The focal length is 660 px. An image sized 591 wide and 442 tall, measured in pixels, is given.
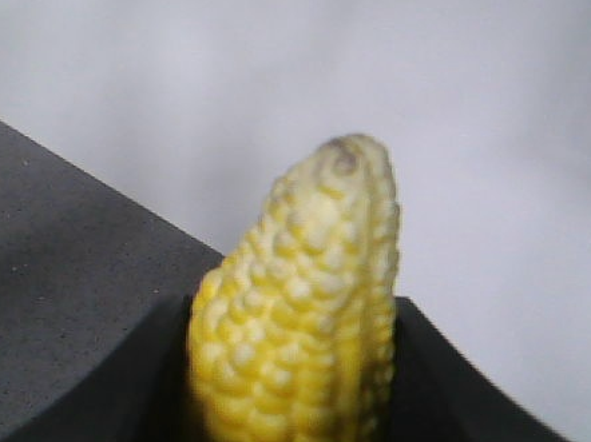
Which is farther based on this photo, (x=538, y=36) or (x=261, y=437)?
(x=538, y=36)

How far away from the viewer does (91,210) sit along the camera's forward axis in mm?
746

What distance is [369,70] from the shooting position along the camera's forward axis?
1.721 ft

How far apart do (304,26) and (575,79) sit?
215 millimetres

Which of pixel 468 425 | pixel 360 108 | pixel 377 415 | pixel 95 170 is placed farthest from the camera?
pixel 95 170

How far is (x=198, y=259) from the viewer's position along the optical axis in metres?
0.72

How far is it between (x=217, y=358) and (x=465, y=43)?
0.42 meters

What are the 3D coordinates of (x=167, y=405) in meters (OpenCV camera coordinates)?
(-0.018, 0.026, 0.094)

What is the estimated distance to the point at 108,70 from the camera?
0.69 meters

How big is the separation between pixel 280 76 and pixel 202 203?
19.0 cm

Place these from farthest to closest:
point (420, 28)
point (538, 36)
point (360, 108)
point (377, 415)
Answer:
point (360, 108)
point (420, 28)
point (538, 36)
point (377, 415)

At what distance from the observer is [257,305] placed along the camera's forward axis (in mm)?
98

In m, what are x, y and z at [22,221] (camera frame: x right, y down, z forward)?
(-0.293, 0.000, 0.715)

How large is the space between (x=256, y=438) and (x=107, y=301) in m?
0.58

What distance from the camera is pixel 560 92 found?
17.74 inches

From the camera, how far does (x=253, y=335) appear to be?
9.7cm

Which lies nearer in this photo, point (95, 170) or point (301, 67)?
point (301, 67)

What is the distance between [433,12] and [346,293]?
42.0 cm

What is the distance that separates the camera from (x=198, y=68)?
24.57 inches

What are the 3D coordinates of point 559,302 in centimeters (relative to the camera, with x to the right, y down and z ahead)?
(20.5, 6.3, 52.6)

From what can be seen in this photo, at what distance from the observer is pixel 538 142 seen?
47.5cm

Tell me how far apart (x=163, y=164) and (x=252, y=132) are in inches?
5.38
